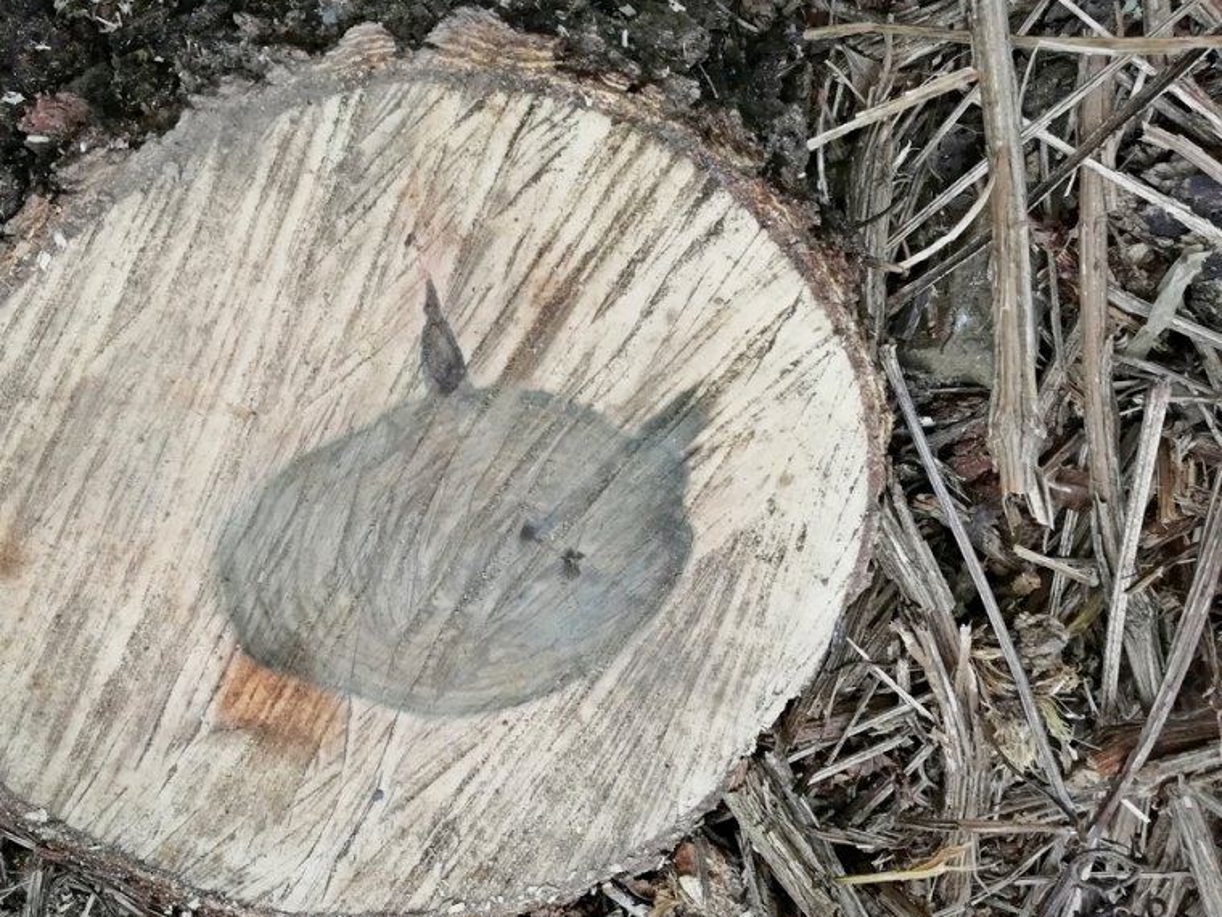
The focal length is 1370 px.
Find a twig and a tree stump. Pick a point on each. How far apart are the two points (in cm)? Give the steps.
Twig: pixel (978, 579), depth ~ 43.5 cm
Tree stump: pixel (380, 489), depth ~ 35.0 cm
Difference in the image plane ~ 19.0 cm
Depth difference = 43.5 - 35.0 = 8.5 cm
Straight-line distance = sqrt(difference in the image plane**2 + depth difference**2) = sqrt(19.0**2 + 8.5**2) = 20.8 cm
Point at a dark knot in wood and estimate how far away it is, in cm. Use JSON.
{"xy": [462, 551], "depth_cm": 35.6}
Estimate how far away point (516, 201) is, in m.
0.332
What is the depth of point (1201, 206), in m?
0.418
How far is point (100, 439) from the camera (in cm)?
34.1
